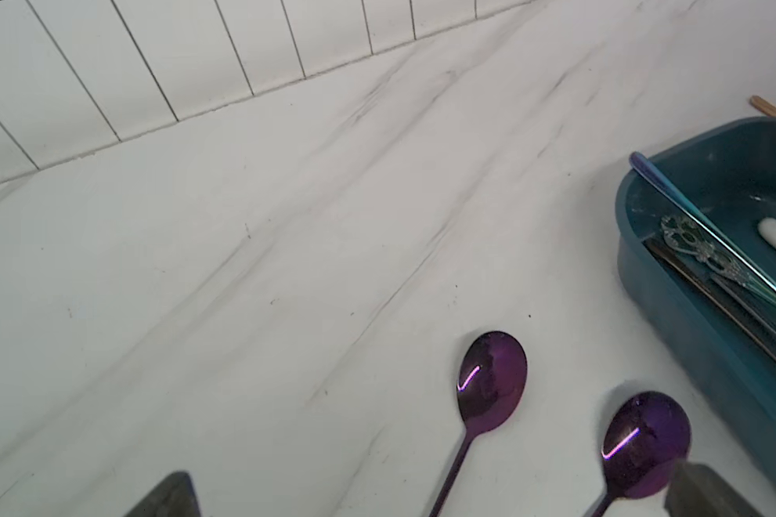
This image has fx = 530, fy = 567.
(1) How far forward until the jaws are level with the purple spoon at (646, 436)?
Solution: 0.125 m
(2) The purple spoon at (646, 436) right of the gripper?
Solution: Yes
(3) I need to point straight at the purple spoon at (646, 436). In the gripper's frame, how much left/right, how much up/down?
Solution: Right 0.116 m and down 0.140 m
